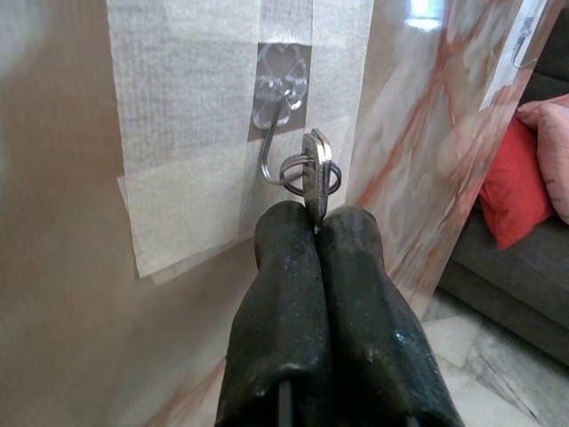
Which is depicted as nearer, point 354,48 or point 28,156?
point 28,156

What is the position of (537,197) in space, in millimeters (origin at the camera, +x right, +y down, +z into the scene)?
(651, -47, 934)

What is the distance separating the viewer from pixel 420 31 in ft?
0.476

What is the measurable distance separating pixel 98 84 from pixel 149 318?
0.203ft

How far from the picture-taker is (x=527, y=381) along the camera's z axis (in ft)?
3.575

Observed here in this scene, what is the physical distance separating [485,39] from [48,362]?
0.256 metres

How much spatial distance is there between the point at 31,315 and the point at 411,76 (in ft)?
0.520

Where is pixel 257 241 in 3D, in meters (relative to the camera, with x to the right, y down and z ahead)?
(-0.008, 0.007, 0.097)

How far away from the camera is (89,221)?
73mm

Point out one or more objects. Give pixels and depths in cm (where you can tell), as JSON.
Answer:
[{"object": "silver key", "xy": [315, 182], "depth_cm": 9.8}, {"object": "clear hook", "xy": [273, 124]}]

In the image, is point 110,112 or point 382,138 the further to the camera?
point 382,138

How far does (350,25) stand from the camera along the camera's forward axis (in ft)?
0.353

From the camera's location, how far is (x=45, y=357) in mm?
79

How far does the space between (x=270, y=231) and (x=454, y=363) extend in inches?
48.30

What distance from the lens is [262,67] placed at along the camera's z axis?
3.50 inches

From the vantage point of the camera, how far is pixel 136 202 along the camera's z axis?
7.9 centimetres

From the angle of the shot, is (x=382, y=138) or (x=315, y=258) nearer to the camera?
(x=315, y=258)

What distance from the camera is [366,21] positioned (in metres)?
0.113
